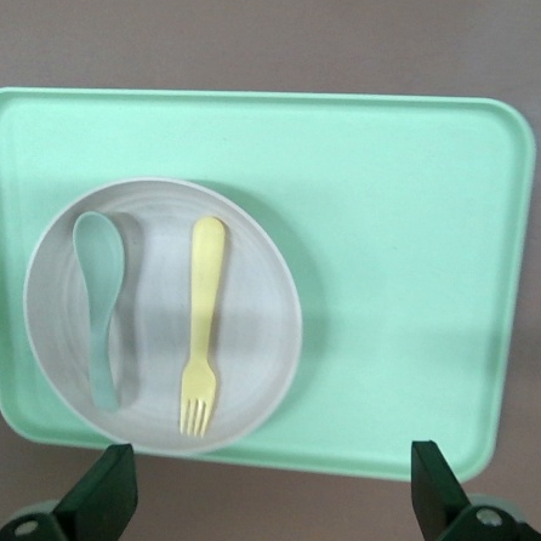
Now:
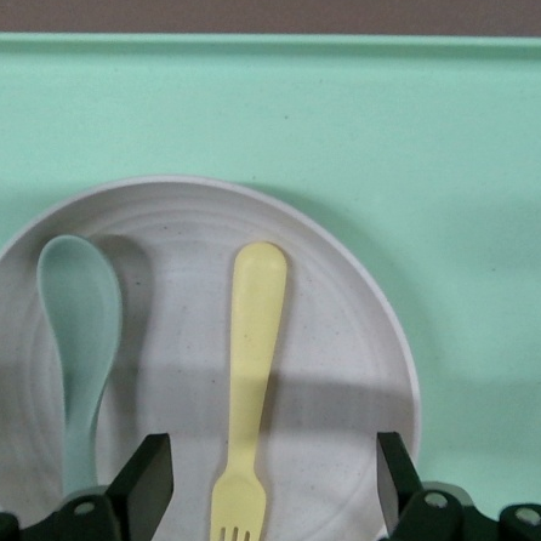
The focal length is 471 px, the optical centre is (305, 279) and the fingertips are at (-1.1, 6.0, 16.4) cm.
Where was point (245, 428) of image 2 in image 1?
[200, 335]
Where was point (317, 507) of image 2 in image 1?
[247, 385]
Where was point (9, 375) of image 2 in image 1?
[54, 301]
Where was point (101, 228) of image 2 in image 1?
[111, 207]
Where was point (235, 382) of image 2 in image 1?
[194, 305]
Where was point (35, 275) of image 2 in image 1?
[71, 237]
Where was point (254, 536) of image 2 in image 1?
[208, 405]
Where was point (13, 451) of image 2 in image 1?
[57, 349]
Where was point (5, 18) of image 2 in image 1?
[49, 79]
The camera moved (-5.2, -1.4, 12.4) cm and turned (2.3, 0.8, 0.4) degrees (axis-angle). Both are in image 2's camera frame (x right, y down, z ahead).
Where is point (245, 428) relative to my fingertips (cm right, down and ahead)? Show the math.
Match in image 1: (200, 335)
Lens distortion: small
Without the rotation = (200, 335) rotated by (-2.3, -0.8, -0.4) degrees = (193, 355)
Shift in y = 355 − 428 = -73 px
Pixels from centre = 355 − 279 = 76 px
Depth = (focal length × move down − pixels from centre × move ahead) / shift = (471 × (-1.4) − 76 × 12.4) / (-73) = (-659.4 − 942.4) / (-73) = -1601.8 / (-73) = 21.9 cm
Right of the camera = (x − centre x) × depth / focal length = (245 − 305) × 21.9 / 471 = -2.8 cm
Down from the camera = (y − centre y) × depth / focal length = (428 − 279) × 21.9 / 471 = 6.9 cm
Offset = (right, down, depth) − fingertips = (-2.8, 6.9, 21.9) − (-1.1, 6.0, 16.4) = (-1.7, 0.9, 5.5) cm
Between the fingers? no
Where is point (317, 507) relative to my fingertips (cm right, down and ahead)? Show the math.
Match in image 1: (247, 385)
Lens distortion: small
Without the rotation = (247, 385) rotated by (-2.3, -0.8, -0.4) degrees = (241, 406)
Shift in y = 406 − 507 = -101 px
Pixels from centre = 406 − 279 = 127 px
Depth = (focal length × move down − pixels from centre × move ahead) / shift = (471 × (-1.4) − 127 × 12.4) / (-101) = (-659.4 − 1574.8) / (-101) = -2234.2 / (-101) = 22.1 cm
Right of the camera = (x − centre x) × depth / focal length = (317 − 305) × 22.1 / 471 = 0.6 cm
Down from the camera = (y − centre y) × depth / focal length = (507 − 279) × 22.1 / 471 = 10.7 cm
Offset = (right, down, depth) − fingertips = (0.6, 10.7, 22.1) − (-1.1, 6.0, 16.4) = (1.7, 4.7, 5.7) cm
Between the fingers? no
